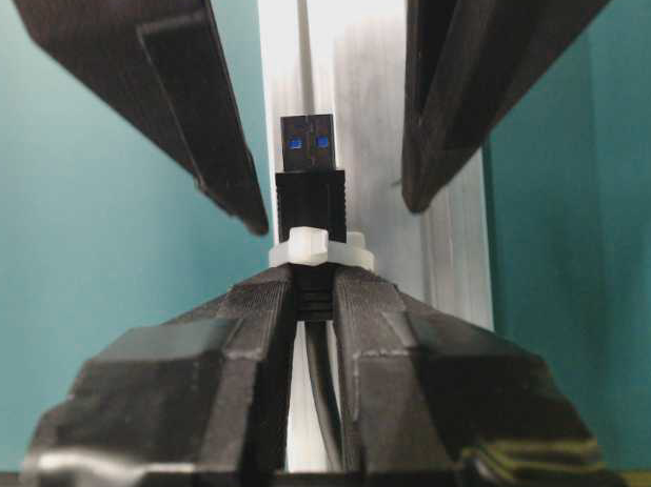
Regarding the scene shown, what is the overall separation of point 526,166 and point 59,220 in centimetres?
15.1

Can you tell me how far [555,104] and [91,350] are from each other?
0.170 m

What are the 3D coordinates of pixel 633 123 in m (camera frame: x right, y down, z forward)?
(0.100, -0.039, 0.222)

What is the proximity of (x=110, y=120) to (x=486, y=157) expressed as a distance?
0.122 m

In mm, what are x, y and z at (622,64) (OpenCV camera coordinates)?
(96, -58, 223)

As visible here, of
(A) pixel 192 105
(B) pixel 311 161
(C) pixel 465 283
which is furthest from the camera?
(C) pixel 465 283

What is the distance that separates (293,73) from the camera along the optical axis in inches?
7.92

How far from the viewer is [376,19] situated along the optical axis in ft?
0.663

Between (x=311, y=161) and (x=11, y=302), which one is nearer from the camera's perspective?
(x=311, y=161)

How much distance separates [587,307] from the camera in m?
0.220

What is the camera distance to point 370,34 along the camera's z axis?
0.660ft

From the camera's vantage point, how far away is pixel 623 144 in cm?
22.2

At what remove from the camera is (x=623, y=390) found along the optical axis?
0.219 metres

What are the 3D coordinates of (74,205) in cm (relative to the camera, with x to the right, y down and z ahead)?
(-8.1, -1.2, 22.0)

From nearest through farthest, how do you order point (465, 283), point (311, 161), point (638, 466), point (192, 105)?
point (192, 105) < point (311, 161) < point (465, 283) < point (638, 466)

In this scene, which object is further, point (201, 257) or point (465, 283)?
point (201, 257)

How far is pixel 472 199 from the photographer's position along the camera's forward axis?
19.5 centimetres

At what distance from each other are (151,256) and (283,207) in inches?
3.16

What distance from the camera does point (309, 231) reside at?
15.4 cm

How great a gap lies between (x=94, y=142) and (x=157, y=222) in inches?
1.30

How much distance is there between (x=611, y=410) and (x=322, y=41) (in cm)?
14.7

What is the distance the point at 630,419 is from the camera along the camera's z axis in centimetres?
21.9
